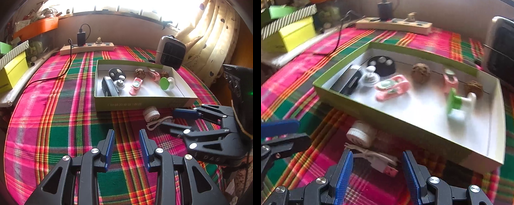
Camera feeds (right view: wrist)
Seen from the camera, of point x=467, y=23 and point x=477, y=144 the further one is point x=467, y=23.
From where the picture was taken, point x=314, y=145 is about 14.7 cm away.
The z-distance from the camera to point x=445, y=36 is 38.5 cm.
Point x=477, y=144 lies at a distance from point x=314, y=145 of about 19.6 cm.
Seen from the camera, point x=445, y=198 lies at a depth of 5.8 cm.
